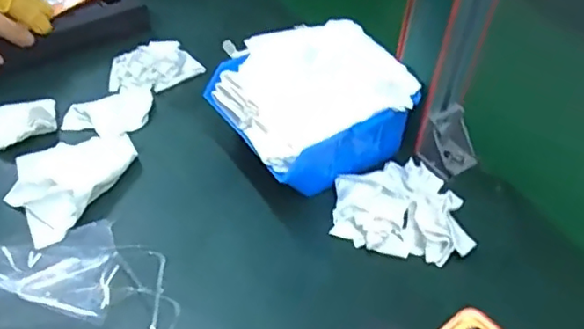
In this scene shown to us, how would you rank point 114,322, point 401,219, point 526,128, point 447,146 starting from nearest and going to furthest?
point 114,322 → point 401,219 → point 447,146 → point 526,128

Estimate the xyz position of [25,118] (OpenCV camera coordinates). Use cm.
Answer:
(-22.4, -3.9, 50.7)

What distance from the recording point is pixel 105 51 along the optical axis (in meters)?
0.593

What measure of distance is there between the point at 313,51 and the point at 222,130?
0.358ft

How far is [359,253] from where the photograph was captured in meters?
0.443

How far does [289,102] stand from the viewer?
0.465 m

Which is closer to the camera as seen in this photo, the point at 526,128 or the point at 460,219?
the point at 460,219

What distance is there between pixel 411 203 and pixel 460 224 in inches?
1.58

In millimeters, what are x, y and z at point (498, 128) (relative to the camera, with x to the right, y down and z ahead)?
(304, -53, 889)

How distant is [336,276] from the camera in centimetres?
43.0

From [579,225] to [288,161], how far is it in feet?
1.878

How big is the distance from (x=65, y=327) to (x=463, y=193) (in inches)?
12.20

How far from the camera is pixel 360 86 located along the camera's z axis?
1.529ft

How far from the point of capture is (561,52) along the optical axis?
83.5 cm

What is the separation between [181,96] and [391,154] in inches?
8.03

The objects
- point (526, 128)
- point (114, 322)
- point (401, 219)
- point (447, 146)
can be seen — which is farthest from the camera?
point (526, 128)

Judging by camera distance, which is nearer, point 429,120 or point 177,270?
point 177,270

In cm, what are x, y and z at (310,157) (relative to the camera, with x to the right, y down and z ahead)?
(1.4, -0.5, 43.6)

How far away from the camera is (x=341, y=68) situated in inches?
18.91

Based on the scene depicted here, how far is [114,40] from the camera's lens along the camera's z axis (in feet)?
1.978

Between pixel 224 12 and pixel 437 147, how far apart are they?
0.305 meters

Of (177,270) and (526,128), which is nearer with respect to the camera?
(177,270)

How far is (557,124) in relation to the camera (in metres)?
0.857
